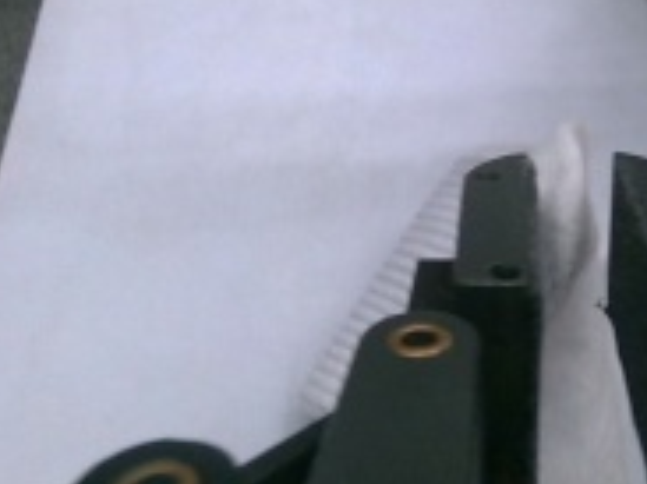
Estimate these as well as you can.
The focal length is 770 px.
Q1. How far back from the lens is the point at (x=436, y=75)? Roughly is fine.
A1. 23 centimetres

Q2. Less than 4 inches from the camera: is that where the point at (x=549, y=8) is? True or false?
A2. false

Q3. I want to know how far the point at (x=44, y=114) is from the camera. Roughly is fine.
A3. 23 centimetres

